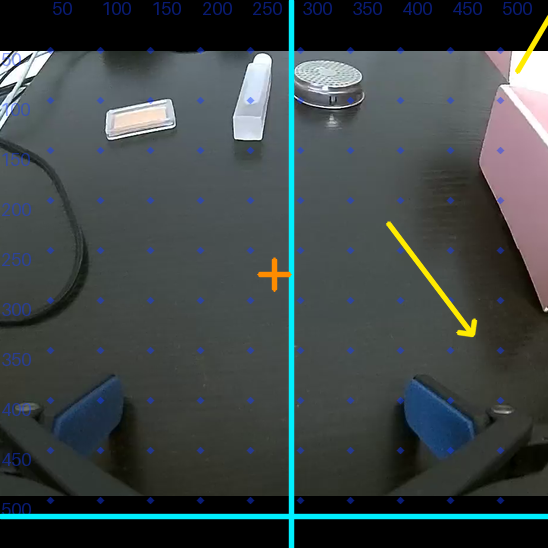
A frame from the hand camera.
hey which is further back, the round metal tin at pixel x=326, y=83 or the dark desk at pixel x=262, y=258 the round metal tin
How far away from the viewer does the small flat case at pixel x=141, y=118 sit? roughly 10.8 inches
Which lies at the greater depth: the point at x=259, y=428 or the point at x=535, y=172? the point at x=535, y=172
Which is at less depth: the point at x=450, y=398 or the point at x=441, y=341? the point at x=450, y=398
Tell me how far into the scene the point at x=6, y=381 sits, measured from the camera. roughly 6.0 inches
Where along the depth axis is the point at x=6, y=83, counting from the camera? roughly 15.3 inches
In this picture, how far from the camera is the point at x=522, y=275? roughly 7.7 inches
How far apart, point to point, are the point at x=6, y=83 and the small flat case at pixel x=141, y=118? roughly 10.1 inches
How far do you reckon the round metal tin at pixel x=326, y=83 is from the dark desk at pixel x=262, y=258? roughly 6.1 inches
